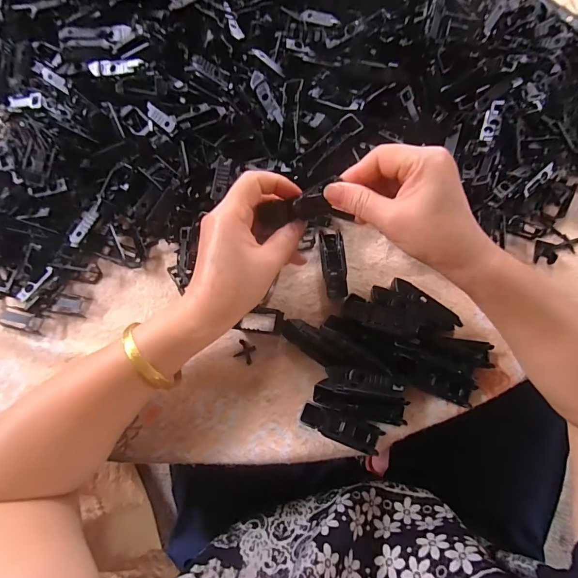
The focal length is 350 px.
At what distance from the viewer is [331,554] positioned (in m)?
0.245

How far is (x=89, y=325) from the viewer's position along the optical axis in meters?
0.328

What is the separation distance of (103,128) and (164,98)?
67 mm

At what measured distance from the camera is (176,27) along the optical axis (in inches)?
14.79

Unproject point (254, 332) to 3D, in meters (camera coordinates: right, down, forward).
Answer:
(-0.030, 0.040, 0.315)

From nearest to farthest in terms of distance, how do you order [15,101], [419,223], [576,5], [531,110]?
[419,223]
[531,110]
[15,101]
[576,5]

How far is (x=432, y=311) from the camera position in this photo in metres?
0.293

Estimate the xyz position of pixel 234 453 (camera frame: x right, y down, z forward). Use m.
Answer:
(-0.044, 0.137, 0.283)

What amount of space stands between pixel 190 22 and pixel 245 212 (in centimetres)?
26.5

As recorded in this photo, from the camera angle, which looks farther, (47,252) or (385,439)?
(47,252)

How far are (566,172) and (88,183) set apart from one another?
1.542 feet

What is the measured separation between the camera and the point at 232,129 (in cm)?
35.0

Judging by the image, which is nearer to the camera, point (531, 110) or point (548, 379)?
point (548, 379)

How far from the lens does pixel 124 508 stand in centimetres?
86.3

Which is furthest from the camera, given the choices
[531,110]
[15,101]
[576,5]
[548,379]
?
[576,5]

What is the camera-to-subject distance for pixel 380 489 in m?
0.322

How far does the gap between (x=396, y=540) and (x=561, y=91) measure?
0.434 m

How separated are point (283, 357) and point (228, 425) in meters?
0.073

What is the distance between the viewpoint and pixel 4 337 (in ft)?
1.065

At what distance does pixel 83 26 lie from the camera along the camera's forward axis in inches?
14.86

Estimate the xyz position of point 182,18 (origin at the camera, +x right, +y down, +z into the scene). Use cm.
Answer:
(-10.7, -27.6, 37.4)

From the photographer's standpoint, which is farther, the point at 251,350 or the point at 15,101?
the point at 15,101

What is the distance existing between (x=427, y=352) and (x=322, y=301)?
0.101m
